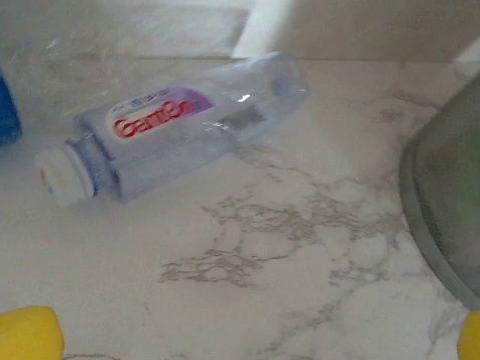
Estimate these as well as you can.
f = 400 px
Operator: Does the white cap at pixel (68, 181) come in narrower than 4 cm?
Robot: yes
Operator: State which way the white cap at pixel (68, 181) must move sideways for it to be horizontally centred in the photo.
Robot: right
